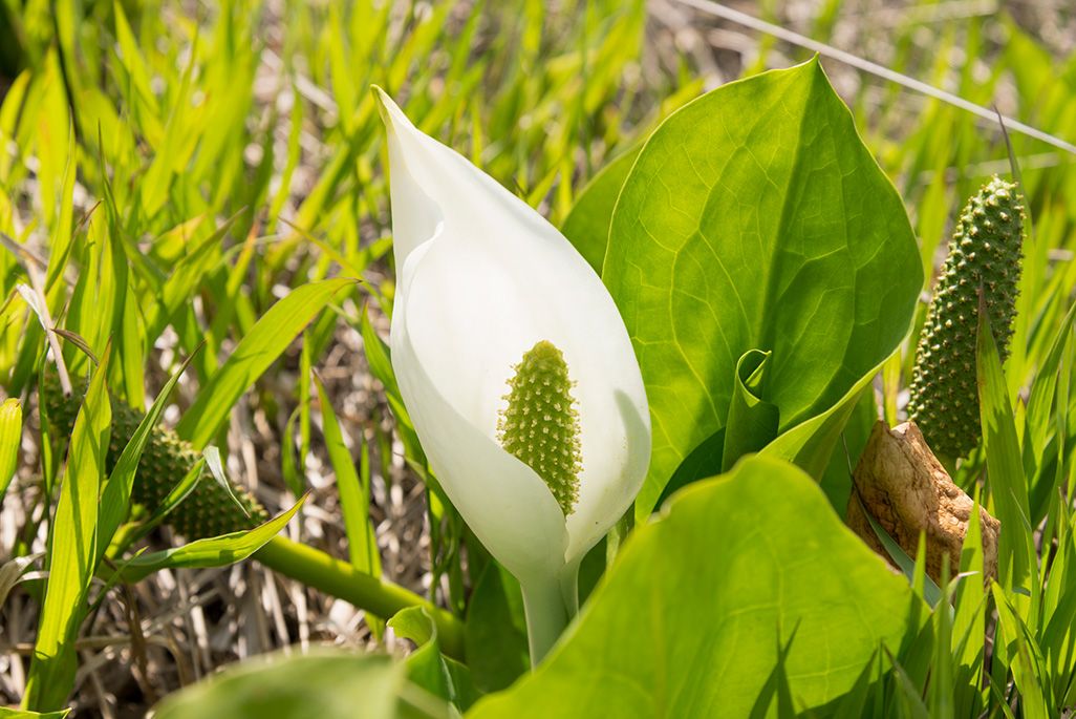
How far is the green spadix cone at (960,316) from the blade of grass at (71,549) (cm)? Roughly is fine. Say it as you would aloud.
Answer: twenty centimetres
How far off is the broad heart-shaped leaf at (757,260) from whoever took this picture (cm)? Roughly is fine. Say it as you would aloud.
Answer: forty centimetres
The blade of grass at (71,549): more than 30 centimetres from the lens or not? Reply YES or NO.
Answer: YES
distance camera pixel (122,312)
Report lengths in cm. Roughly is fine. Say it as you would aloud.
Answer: forty-five centimetres
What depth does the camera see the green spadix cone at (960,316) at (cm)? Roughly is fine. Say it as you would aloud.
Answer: forty centimetres
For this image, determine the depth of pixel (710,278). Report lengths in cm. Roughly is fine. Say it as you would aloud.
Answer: forty centimetres
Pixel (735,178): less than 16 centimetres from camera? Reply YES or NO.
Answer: NO
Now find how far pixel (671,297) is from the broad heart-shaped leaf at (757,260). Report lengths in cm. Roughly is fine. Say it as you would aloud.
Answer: two centimetres
